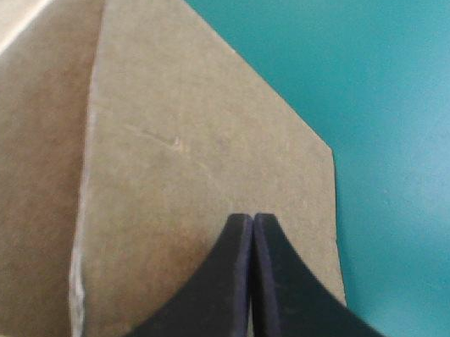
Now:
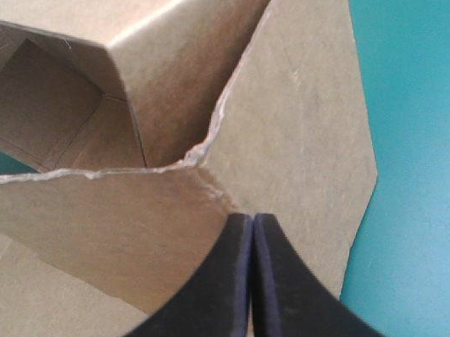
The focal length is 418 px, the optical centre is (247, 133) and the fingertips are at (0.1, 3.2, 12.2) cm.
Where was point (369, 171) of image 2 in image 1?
[322, 155]
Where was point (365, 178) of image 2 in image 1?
[320, 165]
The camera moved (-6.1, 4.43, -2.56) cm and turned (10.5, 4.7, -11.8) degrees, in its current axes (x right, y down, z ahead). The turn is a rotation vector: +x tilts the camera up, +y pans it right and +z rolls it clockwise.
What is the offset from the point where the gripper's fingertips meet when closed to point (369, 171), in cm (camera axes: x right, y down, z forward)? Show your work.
Match in image 1: (322, 155)
Lens distortion: small
Corrected for the turn = (322, 155) rotated by (-10.5, -4.7, 11.8) degrees = (275, 244)
Parallax in x = 275 - 369 = -94 px
Pixels from centre = 275 - 247 = 28 px
Depth = (focal length * move right - pixels from centre * move ahead) / parallax = (418 * (-6.1) - 28 * (-2.56)) / (-94) = (-2549.8 - (-71.68)) / (-94) = -2478.12 / (-94) = 26.4 cm
Right of the camera = (x - centre x) * depth / focal length = (369 - 247) * 26.4 / 418 = 7.7 cm
Down from the camera = (y - centre y) * depth / focal length = (171 - 133) * 26.4 / 418 = 2.4 cm
From the fingertips = (right, down, depth) - fingertips = (7.7, 2.4, 26.4) - (0.1, 3.2, 12.2) = (7.6, -0.8, 14.2) cm
If I closed now, would that point be between the fingertips? no
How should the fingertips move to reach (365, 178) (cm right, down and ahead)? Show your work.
Match in image 1: (320, 165)
Lens distortion: small
Corrected for the turn = (320, 165) rotated by (-10.5, -4.7, 11.8) degrees = (271, 254)
Parallax in x = 271 - 365 = -94 px
Pixels from centre = 271 - 247 = 24 px
Depth = (focal length * move right - pixels from centre * move ahead) / parallax = (418 * (-6.1) - 24 * (-2.56)) / (-94) = (-2549.8 - (-61.44)) / (-94) = -2488.36 / (-94) = 26.5 cm
Right of the camera = (x - centre x) * depth / focal length = (365 - 247) * 26.5 / 418 = 7.5 cm
Down from the camera = (y - centre y) * depth / focal length = (178 - 133) * 26.5 / 418 = 2.9 cm
From the fingertips = (right, down, depth) - fingertips = (7.5, 2.9, 26.5) - (0.1, 3.2, 12.2) = (7.4, -0.3, 14.3) cm
If I closed now, would that point be between the fingertips? no
